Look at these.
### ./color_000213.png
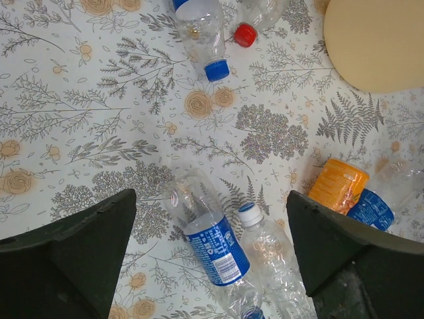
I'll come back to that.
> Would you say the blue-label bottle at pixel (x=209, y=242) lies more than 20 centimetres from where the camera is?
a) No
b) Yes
b)
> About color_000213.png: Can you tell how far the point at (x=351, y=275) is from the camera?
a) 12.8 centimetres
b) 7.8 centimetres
b)
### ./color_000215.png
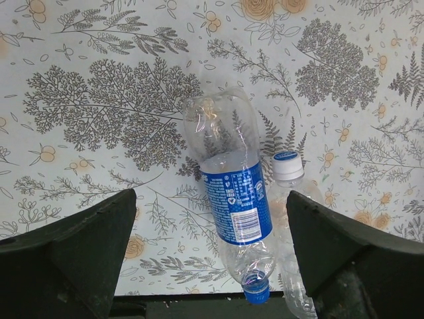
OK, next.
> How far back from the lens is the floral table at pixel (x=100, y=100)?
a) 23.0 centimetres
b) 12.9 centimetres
a)
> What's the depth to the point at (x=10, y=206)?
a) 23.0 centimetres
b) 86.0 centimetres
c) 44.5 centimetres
a)
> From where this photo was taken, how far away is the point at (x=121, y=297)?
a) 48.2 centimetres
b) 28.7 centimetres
b)
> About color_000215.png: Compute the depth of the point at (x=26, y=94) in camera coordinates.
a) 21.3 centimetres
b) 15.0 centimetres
a)
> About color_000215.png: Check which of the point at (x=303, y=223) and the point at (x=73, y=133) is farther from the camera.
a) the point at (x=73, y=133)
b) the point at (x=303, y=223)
a)
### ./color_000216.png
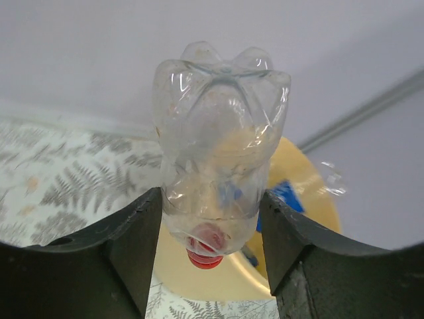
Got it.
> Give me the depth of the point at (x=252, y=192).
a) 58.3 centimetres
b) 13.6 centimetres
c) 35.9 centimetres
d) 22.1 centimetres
b)
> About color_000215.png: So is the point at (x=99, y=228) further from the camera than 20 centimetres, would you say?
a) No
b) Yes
a)
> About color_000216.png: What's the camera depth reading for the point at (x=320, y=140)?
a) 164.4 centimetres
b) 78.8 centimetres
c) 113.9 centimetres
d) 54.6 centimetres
b)
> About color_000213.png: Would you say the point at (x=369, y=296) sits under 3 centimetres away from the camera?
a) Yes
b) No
b)
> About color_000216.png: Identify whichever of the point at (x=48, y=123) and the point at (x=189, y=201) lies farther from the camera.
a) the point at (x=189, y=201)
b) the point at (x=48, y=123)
b)
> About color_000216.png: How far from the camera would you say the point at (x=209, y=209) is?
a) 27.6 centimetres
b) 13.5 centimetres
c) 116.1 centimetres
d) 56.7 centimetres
b)
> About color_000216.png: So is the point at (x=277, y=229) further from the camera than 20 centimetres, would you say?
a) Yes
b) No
b)
